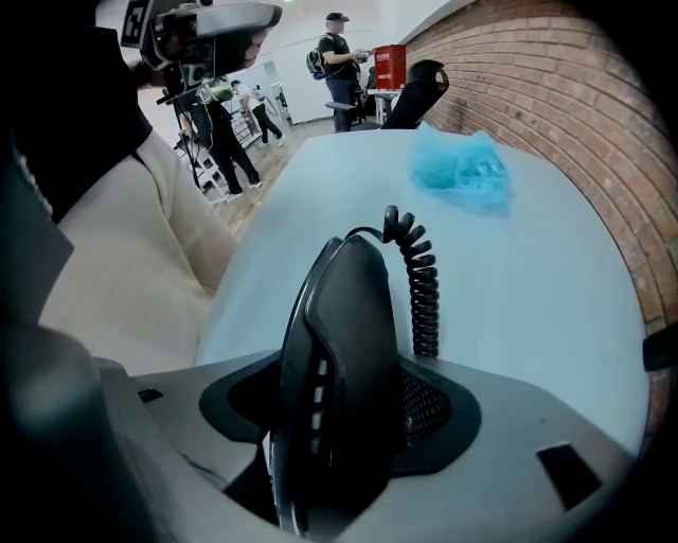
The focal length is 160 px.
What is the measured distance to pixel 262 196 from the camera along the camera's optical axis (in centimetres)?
147.5

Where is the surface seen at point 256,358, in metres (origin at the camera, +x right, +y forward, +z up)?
(-0.049, 0.082, -0.051)

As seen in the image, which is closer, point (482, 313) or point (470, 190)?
point (482, 313)

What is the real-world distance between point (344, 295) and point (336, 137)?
39.9 cm

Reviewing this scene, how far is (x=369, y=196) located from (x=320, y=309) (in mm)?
158

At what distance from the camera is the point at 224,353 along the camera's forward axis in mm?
133

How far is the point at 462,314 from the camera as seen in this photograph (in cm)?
10.7

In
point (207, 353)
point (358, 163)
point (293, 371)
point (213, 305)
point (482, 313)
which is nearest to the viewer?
point (293, 371)

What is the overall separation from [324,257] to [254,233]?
0.492 feet

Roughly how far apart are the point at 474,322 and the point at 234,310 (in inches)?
8.87

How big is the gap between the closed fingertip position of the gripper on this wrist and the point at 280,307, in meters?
0.065

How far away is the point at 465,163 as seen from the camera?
0.479 ft

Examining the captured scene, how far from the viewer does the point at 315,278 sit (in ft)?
0.318

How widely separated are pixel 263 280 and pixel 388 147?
1.017 feet

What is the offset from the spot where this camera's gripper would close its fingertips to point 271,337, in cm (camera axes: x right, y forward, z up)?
(-5.4, 2.5, -0.5)

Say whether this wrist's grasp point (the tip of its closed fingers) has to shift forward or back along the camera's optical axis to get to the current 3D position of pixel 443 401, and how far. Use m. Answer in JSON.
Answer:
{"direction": "back", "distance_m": 0.057}

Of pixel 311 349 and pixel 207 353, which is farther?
pixel 207 353

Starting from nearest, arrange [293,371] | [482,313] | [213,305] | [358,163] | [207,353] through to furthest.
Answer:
[293,371] < [482,313] < [207,353] < [213,305] < [358,163]

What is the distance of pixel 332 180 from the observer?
0.219 metres

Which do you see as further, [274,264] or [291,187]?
[291,187]

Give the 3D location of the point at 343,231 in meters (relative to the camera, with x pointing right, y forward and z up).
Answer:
(0.004, 0.168, 0.044)

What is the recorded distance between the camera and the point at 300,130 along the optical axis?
240.6 cm

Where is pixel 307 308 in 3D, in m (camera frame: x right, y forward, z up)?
(-0.019, 0.090, -0.020)

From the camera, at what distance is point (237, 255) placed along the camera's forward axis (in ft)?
0.618

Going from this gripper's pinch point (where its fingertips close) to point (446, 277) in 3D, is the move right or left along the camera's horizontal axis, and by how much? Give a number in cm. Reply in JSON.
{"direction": "right", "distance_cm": 9.9}

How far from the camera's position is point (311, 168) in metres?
0.252

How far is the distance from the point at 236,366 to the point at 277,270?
10.6 centimetres
